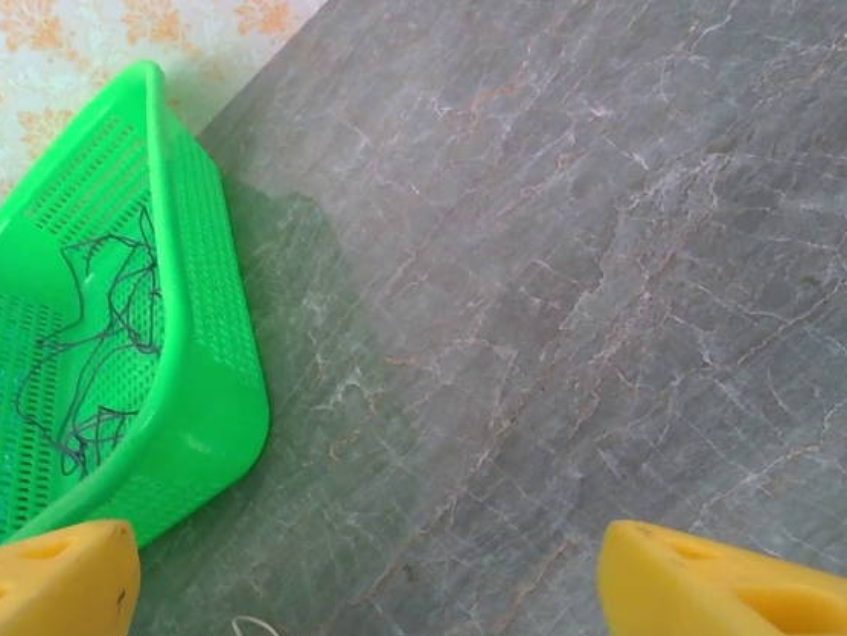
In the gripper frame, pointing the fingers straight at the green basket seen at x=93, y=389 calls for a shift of 0.216 metres left and 0.179 metres down.
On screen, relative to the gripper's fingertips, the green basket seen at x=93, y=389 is higher.
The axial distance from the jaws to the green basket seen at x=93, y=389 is 0.331 metres.
